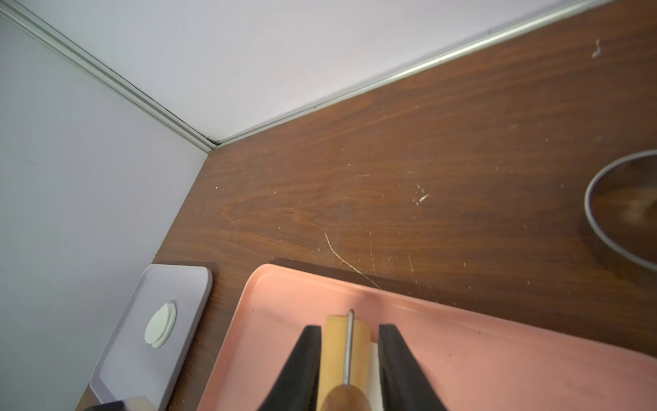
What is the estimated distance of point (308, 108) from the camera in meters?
0.49

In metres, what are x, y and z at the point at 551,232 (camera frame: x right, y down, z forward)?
(0.165, 0.016, 0.179)

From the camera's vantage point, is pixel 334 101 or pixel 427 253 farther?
pixel 334 101

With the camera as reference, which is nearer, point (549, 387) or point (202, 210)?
point (549, 387)

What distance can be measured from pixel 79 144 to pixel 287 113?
47.7 centimetres

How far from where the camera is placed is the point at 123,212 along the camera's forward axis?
0.57 meters

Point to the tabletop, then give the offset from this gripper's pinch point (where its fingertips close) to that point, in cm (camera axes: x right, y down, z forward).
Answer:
(390, 178), offset (6.5, -8.7, 19.7)

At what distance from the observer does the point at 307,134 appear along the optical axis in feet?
1.50

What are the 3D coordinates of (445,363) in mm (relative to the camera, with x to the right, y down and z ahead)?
(81, 110, 177)

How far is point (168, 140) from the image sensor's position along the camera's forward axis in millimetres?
650

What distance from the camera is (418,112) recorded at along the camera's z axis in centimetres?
32.0

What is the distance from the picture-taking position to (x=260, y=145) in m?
0.56

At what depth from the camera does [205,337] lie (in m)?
0.34

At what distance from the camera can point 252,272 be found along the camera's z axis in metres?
0.36

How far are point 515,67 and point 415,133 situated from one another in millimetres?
125

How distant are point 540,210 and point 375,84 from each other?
313mm

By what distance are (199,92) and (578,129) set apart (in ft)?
2.18

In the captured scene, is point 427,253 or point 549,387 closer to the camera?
point 549,387
